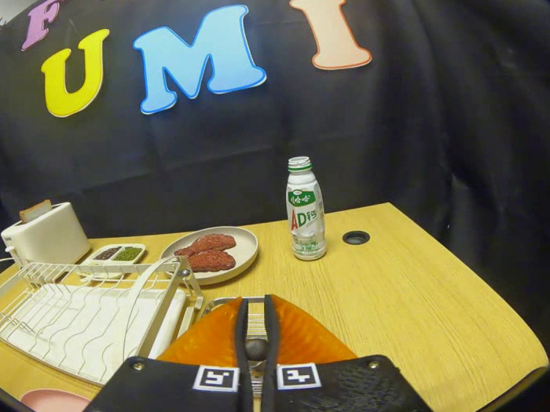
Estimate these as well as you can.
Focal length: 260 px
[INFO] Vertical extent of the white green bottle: 19 cm
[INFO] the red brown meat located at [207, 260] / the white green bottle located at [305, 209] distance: 21 cm
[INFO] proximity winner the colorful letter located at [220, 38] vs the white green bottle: the white green bottle
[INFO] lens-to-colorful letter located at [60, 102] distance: 58 cm
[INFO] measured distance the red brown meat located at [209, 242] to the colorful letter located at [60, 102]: 69 cm
